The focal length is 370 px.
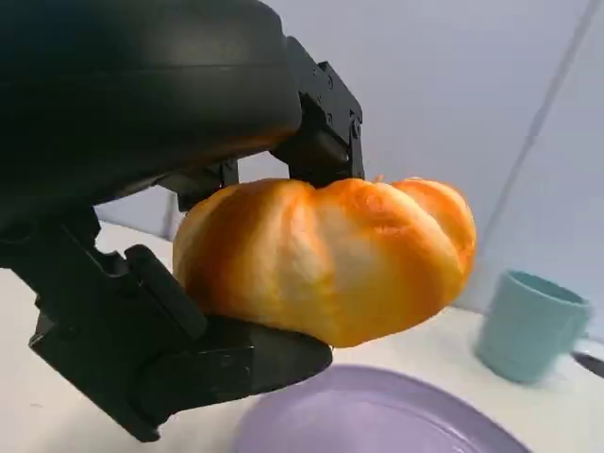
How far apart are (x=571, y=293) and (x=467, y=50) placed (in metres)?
0.271

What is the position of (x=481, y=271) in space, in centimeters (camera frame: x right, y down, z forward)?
(22.7, 5.6, 48.0)

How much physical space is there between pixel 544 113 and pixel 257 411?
403 mm

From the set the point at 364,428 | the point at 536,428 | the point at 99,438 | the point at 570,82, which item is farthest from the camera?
the point at 570,82

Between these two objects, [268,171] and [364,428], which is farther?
[268,171]

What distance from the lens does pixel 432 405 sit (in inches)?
10.70

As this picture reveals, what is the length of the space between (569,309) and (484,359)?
0.096 metres

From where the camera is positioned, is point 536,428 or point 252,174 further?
point 252,174

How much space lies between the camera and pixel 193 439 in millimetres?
211

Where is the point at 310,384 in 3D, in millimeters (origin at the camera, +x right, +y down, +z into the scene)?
(2, 109, 257)

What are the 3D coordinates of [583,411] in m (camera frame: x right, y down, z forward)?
(0.267, 0.178, 0.354)

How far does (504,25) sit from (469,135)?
107mm

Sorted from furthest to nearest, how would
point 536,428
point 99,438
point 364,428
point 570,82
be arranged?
point 570,82
point 536,428
point 364,428
point 99,438

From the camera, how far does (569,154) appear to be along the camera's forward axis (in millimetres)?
412

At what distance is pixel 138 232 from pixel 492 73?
42.2 centimetres

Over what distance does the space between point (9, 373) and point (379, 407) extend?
0.783ft

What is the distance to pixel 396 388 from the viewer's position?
0.912 feet

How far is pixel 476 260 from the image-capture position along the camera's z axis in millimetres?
474

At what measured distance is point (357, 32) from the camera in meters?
0.354

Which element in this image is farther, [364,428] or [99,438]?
[364,428]

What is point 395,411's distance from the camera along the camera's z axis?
0.883ft

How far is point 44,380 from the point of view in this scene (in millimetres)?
220

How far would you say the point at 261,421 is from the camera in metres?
0.216
